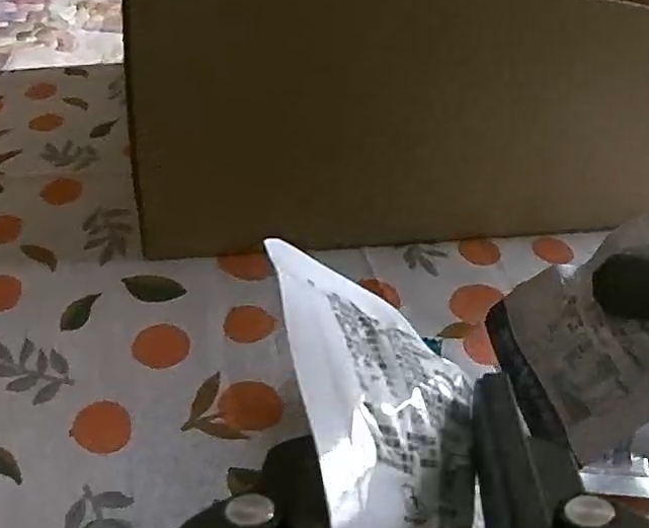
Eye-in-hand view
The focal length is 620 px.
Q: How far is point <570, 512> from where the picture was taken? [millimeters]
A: Point <570, 512> sits about 76 millimeters away.
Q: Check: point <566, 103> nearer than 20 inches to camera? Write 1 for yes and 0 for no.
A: 1
